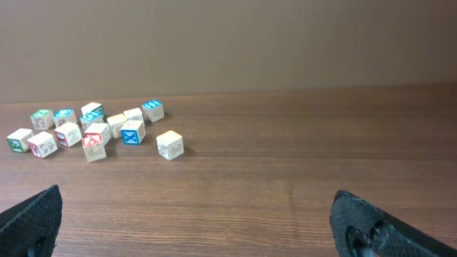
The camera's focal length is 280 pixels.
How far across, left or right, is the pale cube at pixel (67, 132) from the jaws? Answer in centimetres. Approximately 22.1 centimetres to the left.
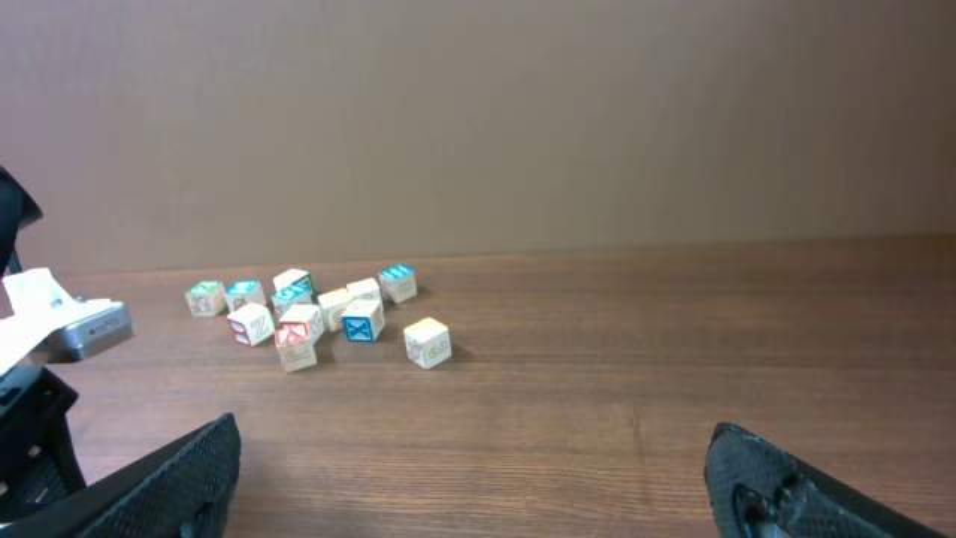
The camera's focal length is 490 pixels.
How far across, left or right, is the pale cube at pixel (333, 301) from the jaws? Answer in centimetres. Approximately 14.3 centimetres to the left.
